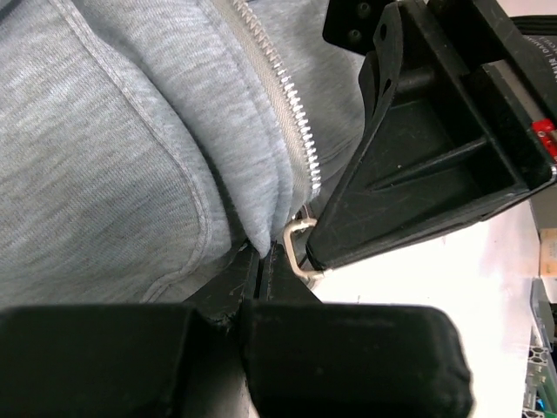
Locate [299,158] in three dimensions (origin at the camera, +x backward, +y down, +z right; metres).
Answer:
(-0.138, -0.022, 0.009)

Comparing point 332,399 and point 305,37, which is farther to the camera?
point 305,37

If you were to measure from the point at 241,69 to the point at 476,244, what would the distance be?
1.543 feet

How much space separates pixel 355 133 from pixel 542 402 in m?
0.625

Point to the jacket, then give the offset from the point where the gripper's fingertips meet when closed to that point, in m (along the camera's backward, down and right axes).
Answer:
[113,148], offset (0.027, -0.040, -0.053)

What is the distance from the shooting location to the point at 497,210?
132 millimetres

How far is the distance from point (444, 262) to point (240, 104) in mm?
349

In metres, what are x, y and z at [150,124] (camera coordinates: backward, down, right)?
(-0.124, -0.032, -0.047)

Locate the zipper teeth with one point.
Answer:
(297,112)

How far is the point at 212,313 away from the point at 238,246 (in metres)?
0.081

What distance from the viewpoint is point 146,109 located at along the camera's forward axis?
12.3 centimetres

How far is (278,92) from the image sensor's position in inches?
5.06

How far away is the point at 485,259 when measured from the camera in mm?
498

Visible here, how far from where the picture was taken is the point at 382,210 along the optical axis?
0.128m

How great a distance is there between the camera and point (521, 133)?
11.8 cm

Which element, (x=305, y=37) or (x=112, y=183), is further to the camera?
(x=305, y=37)

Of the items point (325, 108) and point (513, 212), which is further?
point (513, 212)

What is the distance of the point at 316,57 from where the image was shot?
0.245m

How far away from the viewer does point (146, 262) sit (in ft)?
0.454
